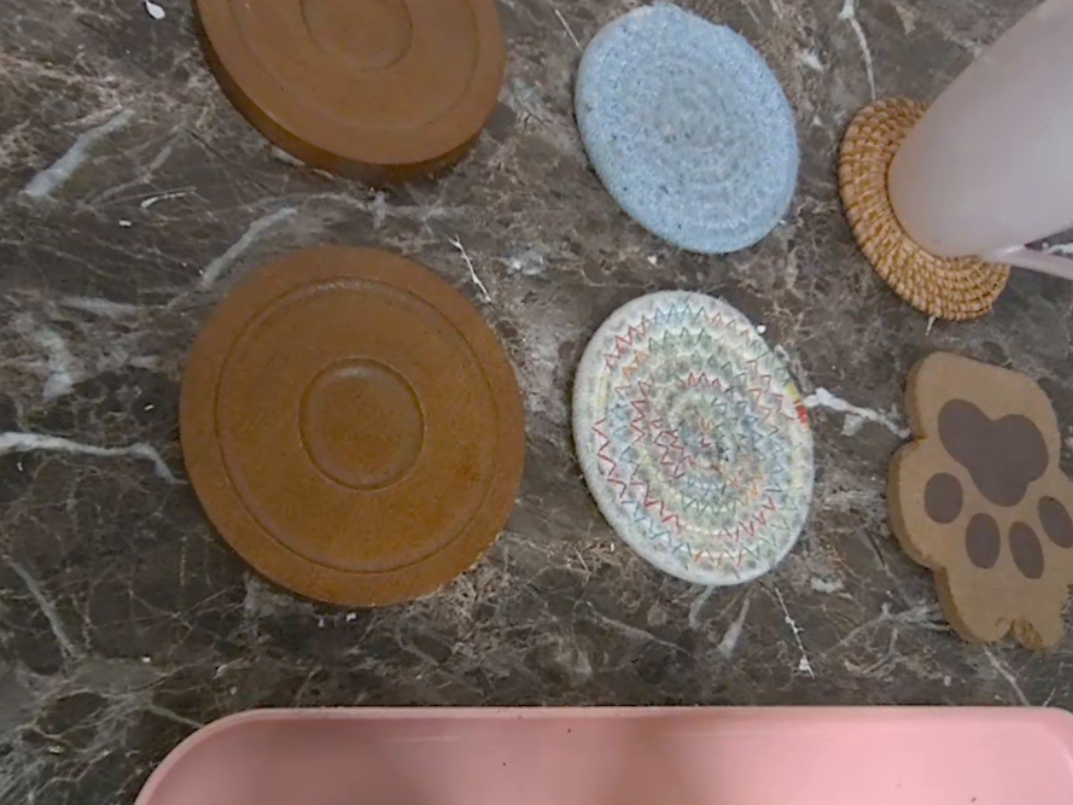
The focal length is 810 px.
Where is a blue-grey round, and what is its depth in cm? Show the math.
Location: (687, 129)
Opposite edges: (615, 19), (762, 239)
Size in pixels = √((762 - 615)² + (239 - 19)²) = 265 px
Real size ≈ 10.4 cm
Distance = focal length · real size / size in pixels = 810 · 10.4 / 265 = 31.8 cm
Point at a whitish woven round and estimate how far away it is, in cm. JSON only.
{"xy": [692, 437], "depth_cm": 30.3}
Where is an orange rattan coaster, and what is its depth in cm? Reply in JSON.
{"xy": [879, 225], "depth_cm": 36.9}
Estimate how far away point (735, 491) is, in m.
0.305
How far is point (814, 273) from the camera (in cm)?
35.4
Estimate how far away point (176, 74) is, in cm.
26.6
